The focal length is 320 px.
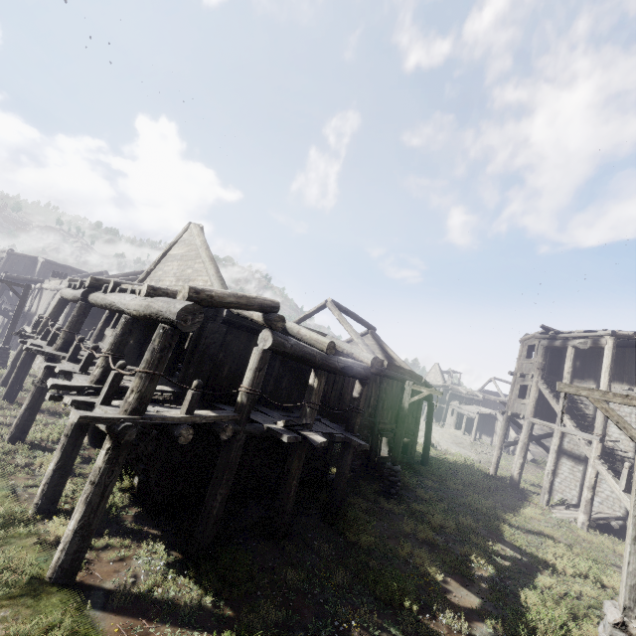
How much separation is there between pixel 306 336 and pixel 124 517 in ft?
21.1

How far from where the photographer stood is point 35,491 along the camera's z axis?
7551 mm

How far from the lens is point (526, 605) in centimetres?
793

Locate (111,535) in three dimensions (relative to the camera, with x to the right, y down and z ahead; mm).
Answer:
(-4412, 4646, 6805)

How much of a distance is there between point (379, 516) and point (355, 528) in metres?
2.06

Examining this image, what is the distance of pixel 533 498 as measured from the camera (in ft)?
59.6

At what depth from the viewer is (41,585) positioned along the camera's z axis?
494 cm

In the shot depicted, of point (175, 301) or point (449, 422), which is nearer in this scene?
point (175, 301)

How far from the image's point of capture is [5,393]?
12.9m

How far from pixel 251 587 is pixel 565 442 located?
21.6 metres

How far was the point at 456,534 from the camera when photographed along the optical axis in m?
11.2

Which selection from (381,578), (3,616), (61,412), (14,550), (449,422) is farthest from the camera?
(449,422)

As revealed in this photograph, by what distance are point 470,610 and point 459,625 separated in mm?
785

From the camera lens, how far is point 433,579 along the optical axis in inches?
311

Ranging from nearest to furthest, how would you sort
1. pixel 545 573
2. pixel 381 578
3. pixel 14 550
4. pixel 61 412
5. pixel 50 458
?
1. pixel 14 550
2. pixel 381 578
3. pixel 50 458
4. pixel 545 573
5. pixel 61 412

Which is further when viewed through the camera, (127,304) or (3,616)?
(127,304)

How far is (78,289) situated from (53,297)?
1391cm

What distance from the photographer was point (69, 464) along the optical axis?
709 centimetres

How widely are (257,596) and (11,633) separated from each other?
370 cm

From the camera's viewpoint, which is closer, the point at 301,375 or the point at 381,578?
the point at 381,578

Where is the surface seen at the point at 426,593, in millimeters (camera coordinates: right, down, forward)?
(2552, 6467, 7457)

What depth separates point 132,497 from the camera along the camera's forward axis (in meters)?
8.31

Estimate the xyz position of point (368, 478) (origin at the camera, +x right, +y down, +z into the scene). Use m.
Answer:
(2.35, 7.50, 14.87)
